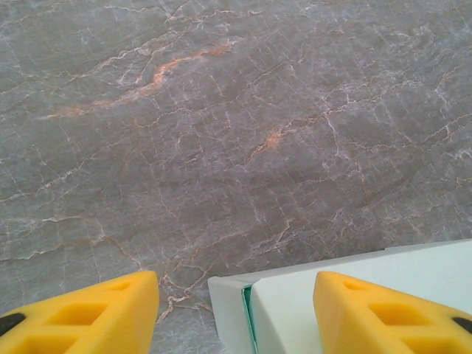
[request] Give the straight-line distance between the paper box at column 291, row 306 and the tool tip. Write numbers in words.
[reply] Four centimetres
